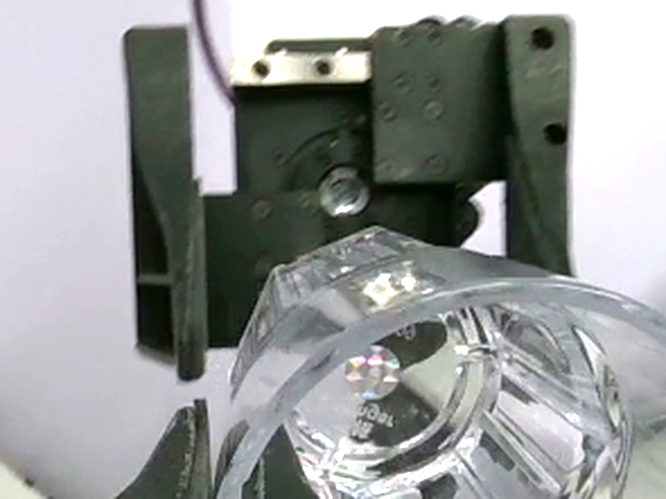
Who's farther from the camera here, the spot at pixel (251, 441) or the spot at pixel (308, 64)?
spot at pixel (308, 64)

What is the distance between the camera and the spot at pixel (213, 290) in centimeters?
28.4

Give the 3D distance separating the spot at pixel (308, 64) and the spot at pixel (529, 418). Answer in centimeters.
15.1

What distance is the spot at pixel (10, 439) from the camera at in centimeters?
86.0

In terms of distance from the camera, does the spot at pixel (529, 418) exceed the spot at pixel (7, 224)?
no

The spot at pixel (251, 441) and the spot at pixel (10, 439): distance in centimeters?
81.9

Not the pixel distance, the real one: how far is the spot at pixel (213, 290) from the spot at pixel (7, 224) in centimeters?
60.3

